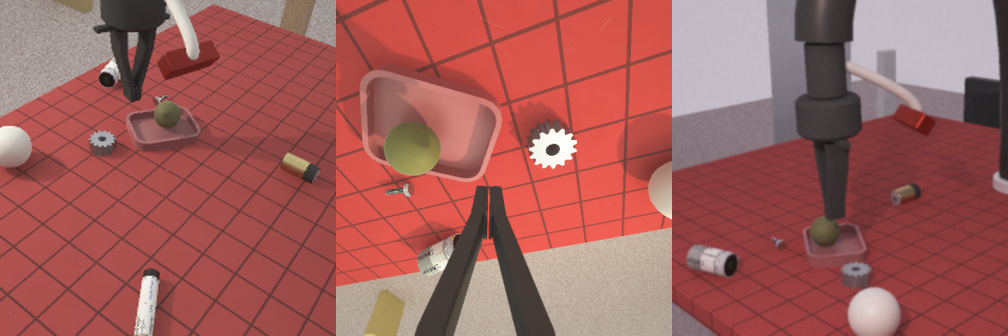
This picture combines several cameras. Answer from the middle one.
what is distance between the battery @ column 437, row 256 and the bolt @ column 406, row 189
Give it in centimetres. Estimated: 9.7 cm.
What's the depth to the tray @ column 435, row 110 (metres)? Somewhere near 0.181 m.
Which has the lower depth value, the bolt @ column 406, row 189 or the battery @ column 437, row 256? The bolt, I think.
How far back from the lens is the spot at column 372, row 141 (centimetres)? That's 18.8 cm.
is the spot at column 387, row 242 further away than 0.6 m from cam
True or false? false
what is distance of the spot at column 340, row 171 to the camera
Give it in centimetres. Estimated at 21.6 cm.
